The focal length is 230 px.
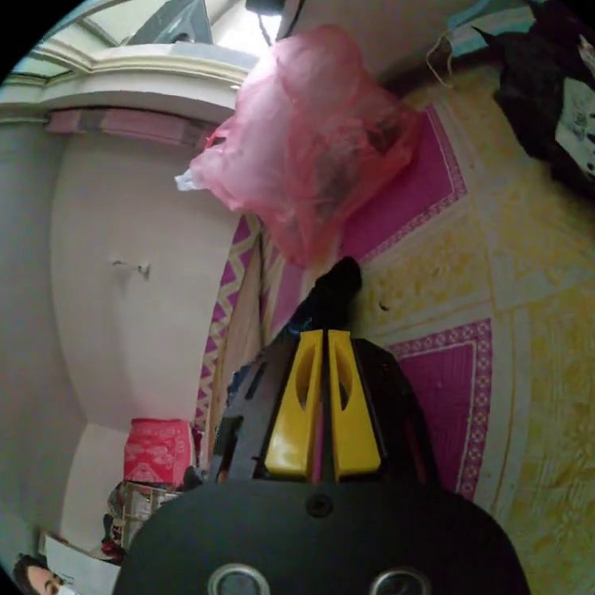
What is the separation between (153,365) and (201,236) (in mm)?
1835

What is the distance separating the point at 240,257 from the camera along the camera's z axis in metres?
2.262

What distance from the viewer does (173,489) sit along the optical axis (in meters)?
2.332

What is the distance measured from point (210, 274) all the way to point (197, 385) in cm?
161.7

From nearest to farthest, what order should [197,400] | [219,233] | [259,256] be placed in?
[259,256] < [219,233] < [197,400]

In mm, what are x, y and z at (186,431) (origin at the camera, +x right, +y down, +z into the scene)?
(-1839, 2031, 2993)

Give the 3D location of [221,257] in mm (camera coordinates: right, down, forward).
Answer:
(-769, -413, 2233)

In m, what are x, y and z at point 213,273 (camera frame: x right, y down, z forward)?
(-0.863, -0.263, 2.287)

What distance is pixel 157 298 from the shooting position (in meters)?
2.287

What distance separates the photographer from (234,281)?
7.714ft

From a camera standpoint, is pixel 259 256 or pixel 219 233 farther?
pixel 219 233

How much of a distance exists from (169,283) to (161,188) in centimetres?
96.2

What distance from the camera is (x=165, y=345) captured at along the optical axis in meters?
2.538

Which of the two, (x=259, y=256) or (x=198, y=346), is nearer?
(x=259, y=256)

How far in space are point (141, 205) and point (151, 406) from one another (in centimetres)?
285.5

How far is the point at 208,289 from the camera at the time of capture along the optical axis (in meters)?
2.353

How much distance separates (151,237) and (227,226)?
0.785 meters

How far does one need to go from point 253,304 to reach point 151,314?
75.66 inches

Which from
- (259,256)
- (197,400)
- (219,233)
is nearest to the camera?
(259,256)

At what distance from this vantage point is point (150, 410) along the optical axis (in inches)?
115.86

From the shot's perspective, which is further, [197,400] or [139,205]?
[197,400]

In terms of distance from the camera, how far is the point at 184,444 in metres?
2.813

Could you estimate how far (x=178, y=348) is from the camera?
2.588 meters
